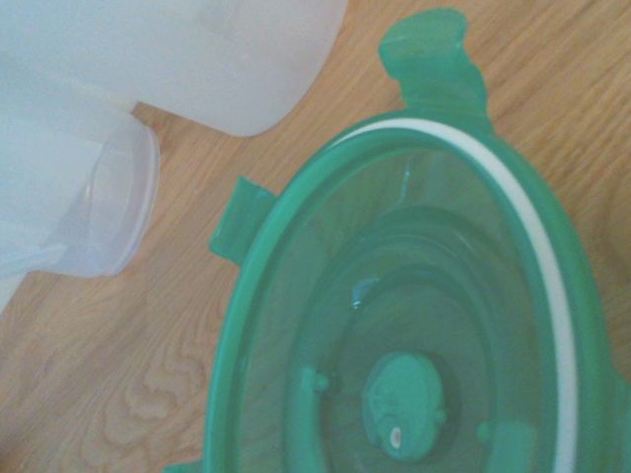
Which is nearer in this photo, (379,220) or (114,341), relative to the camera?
(379,220)

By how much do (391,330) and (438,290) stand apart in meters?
0.023

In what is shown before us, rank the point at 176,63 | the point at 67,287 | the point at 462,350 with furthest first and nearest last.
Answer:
the point at 67,287 → the point at 176,63 → the point at 462,350

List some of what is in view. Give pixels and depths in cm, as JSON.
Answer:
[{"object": "lid", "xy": [414, 324], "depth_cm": 18.4}]

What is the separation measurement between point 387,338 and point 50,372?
1.144 feet

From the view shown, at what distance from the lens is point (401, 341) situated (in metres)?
0.187

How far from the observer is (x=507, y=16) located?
183 mm

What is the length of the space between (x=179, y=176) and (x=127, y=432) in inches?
5.65

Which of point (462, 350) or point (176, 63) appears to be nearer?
point (462, 350)

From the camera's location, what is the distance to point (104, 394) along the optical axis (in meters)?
0.366

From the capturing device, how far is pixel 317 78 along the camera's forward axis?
0.255m

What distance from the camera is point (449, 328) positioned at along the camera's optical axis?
0.567 ft

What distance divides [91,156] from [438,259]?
0.248 metres

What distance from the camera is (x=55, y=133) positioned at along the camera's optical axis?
33.9 centimetres

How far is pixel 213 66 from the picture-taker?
238mm

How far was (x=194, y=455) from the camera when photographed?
0.274 metres

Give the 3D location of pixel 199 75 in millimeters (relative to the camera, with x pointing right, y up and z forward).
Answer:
(-46, 64, 241)

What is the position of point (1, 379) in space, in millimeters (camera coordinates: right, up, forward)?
(-286, -130, 556)
